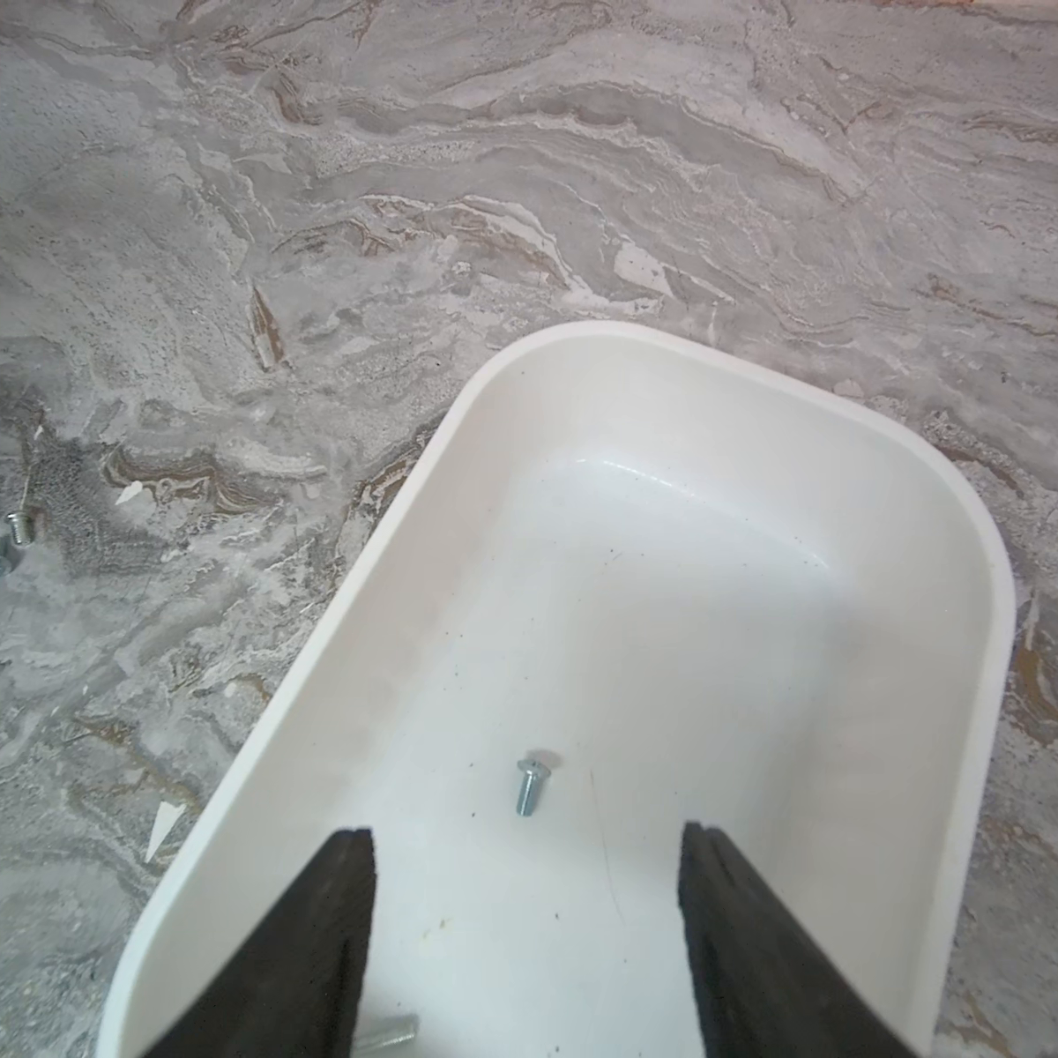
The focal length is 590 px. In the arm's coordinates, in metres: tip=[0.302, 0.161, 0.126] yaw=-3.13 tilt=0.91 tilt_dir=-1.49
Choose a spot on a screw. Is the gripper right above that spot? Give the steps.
Screw: pixel (532, 765)
Going straight down, the gripper lands at: (563, 841)
Gap right in the picture ≈ -0.011 m
Gap up in the picture ≈ 0.022 m
Picture right, in the arm's axes = (cos(yaw), sin(yaw)) = (cos(-3.13), sin(-3.13)) = (-1.000, -0.012)
Picture up, in the arm's axes = (-sin(yaw), cos(yaw)) = (0.012, -1.000)
Move = gap right × picture right + gap up × picture up = -0.011 × (-1.000, -0.012) + 0.022 × (0.012, -1.000) = (0.011, -0.022) m
Target = tip + move = (0.302, 0.161) + (0.011, -0.022) = (0.313, 0.139) m
Length of the move = √(0.011² + (-0.022)²) = 0.025 m
Lined up (within 0.02 m)? 0.025 ≥ 0.02, so no
